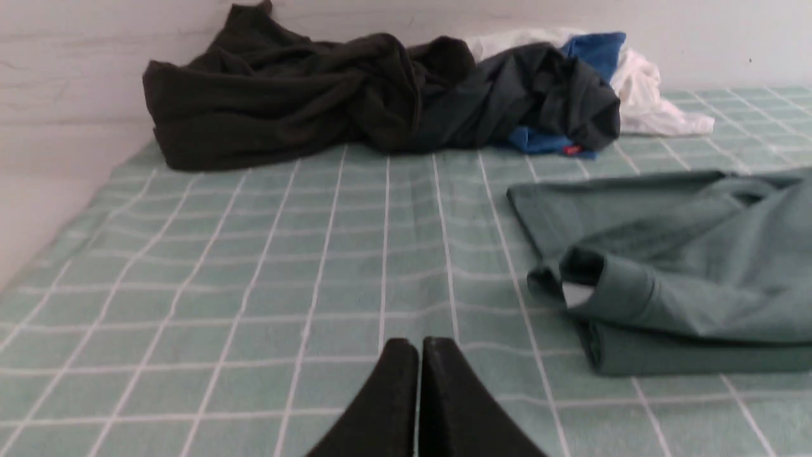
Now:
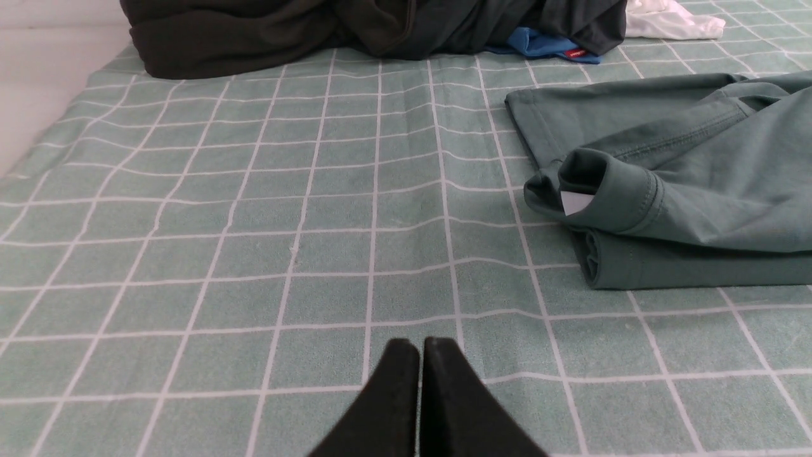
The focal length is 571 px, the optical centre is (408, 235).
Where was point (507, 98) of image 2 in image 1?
[509, 191]
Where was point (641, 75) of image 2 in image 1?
[636, 169]
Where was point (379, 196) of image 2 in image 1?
[387, 283]
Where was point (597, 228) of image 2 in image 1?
[598, 318]
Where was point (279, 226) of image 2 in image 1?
[290, 311]
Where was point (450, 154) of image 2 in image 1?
[455, 243]
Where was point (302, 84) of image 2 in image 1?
[315, 177]
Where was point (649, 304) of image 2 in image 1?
[653, 391]
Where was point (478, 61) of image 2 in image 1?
[481, 156]
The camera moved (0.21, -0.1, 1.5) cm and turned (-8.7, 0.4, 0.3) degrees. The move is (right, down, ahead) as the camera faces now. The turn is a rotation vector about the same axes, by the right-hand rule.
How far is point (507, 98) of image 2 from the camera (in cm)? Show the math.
Same point in image 1: (509, 191)
Lens distortion: small
Corrected for the turn = (509, 191) rotated by (8.7, -0.4, -0.3) degrees = (507, 102)
Shift in y = 102 - 98 = 4 px, too small to triangulate
Depth by eye ≈ 47.4 cm
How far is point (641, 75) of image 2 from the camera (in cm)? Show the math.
Same point in image 1: (636, 169)
Lens distortion: small
Corrected for the turn = (636, 169) rotated by (8.7, -0.4, -0.3) degrees = (638, 78)
Shift in x = 638 - 641 = -3 px, too small to triangulate
Depth by eye ≈ 51.5 cm
